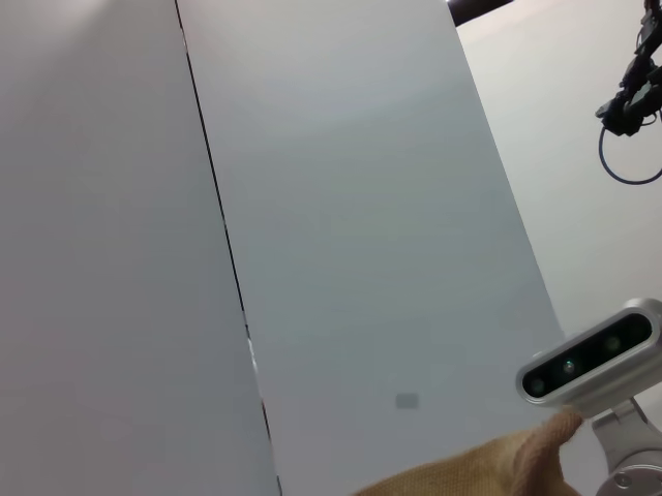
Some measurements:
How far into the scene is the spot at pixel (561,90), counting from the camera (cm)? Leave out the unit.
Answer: 182.4
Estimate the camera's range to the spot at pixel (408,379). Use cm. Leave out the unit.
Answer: 75.6
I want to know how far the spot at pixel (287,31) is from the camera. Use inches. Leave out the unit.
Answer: 36.0
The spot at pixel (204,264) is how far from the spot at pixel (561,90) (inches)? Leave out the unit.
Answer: 54.7
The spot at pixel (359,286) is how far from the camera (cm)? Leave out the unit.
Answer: 80.2
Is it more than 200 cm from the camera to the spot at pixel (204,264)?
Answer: No.
